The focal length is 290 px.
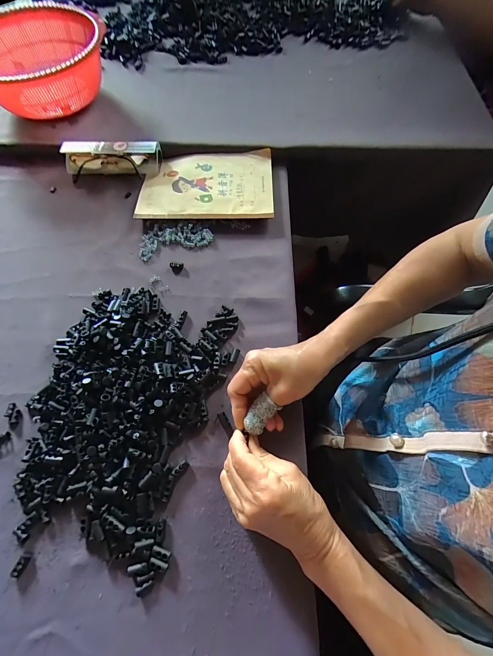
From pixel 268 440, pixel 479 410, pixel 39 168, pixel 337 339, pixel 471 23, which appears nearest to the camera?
pixel 479 410

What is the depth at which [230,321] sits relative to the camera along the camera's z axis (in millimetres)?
378

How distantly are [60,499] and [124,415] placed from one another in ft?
0.32

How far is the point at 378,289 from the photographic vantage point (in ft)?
1.08

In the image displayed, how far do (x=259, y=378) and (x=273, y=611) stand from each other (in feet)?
0.69

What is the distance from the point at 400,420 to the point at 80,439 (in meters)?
0.33

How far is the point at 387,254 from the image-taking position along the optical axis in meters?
0.78

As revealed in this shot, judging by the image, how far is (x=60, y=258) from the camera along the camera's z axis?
1.398 ft

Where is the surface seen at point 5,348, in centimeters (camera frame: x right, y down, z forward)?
(-30.3, 2.6, 36.9)

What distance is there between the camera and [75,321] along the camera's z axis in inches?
14.97

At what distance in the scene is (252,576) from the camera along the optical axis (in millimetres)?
277

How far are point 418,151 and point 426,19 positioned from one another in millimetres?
407

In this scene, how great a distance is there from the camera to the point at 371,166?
51.9cm

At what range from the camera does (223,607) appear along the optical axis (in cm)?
27.0

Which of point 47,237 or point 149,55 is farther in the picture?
point 149,55

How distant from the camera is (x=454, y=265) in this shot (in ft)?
1.05

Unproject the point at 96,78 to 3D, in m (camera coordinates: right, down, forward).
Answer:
(-0.278, -0.463, 0.542)

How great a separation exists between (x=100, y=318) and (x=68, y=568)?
258mm

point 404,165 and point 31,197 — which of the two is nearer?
point 31,197

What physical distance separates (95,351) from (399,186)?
0.61m

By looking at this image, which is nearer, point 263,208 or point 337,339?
point 337,339

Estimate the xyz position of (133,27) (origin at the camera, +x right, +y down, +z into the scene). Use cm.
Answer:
(-24.9, -66.3, 64.6)

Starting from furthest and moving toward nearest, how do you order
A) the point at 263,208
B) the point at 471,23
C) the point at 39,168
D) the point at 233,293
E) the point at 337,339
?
the point at 471,23 → the point at 39,168 → the point at 263,208 → the point at 233,293 → the point at 337,339
